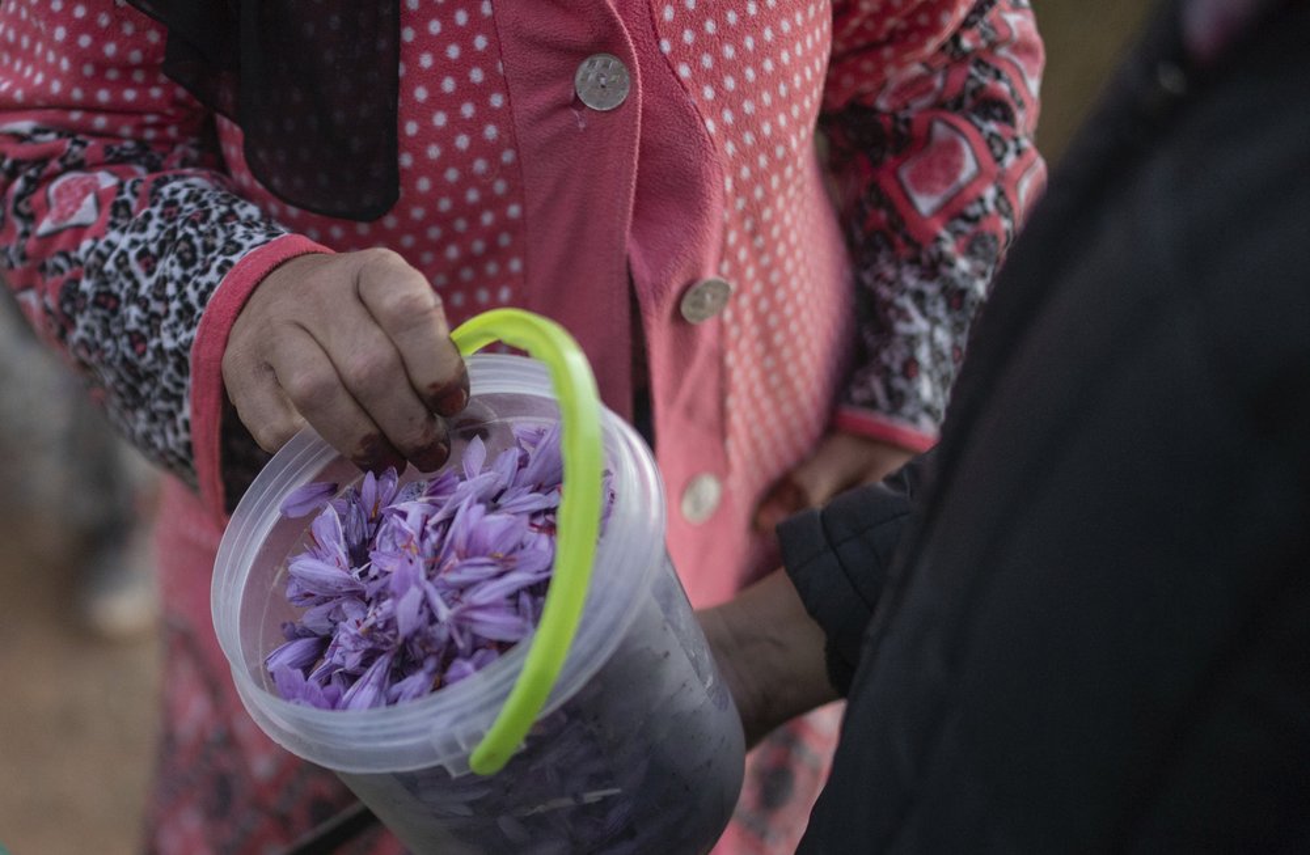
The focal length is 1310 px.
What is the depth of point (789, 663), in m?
0.81
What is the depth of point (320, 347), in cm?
65.1
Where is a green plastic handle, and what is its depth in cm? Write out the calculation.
Pixel: (569, 517)
Edges: (494, 773), (553, 321)
Span in pixels = sqrt((553 - 494)^2 + (773 - 321)^2) = 456 px
Physical span ≈ 19.0 cm
Distance from the camera = focal length * physical span / span in pixels = 1310 * 19.0 / 456 = 54.6 cm
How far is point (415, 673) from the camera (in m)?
0.61
